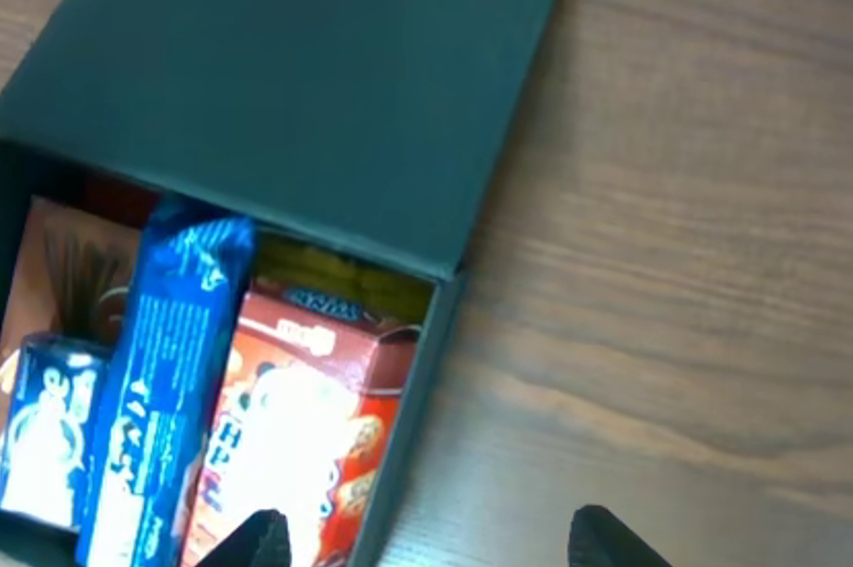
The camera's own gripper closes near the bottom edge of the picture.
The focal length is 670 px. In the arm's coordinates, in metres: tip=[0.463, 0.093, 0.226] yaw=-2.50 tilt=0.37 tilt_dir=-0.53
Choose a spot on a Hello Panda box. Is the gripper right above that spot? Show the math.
Hello Panda box: at (319, 360)
Where the gripper would land: (496, 341)
Error right in the image ~ -0.064 m
Error up in the image ~ 0.001 m
Image right, in the arm's axes = (cos(yaw), sin(yaw)) = (cos(-2.50), sin(-2.50)) = (-0.801, -0.598)
Image up, in the arm's axes = (-sin(yaw), cos(yaw)) = (0.598, -0.801)
Move = error right * image right + error up * image up = -0.064 * (-0.801, -0.598) + 0.001 * (0.598, -0.801) = (0.052, 0.037) m
New position = tip + move = (0.463, 0.093) + (0.052, 0.037) = (0.515, 0.130) m
Distance to move = sqrt(0.052**2 + 0.037**2) = 0.064 m
Lined up (within 0.02 m)? 0.064 >= 0.02, so no
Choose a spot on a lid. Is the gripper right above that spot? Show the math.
Lid: at (284, 81)
Where the gripper would land: (496, 341)
Error right in the image ~ -0.084 m
Error up in the image ~ 0.113 m
Image right, in the arm's axes = (cos(yaw), sin(yaw)) = (cos(-2.50), sin(-2.50)) = (-0.801, -0.598)
Image up, in the arm's axes = (-sin(yaw), cos(yaw)) = (0.598, -0.801)
Move = error right * image right + error up * image up = -0.084 * (-0.801, -0.598) + 0.113 * (0.598, -0.801) = (0.135, -0.040) m
New position = tip + move = (0.463, 0.093) + (0.135, -0.040) = (0.598, 0.053) m
Distance to move = sqrt(0.135**2 + (-0.040)**2) = 0.141 m
Lined up (within 0.02 m)? 0.141 >= 0.02, so no
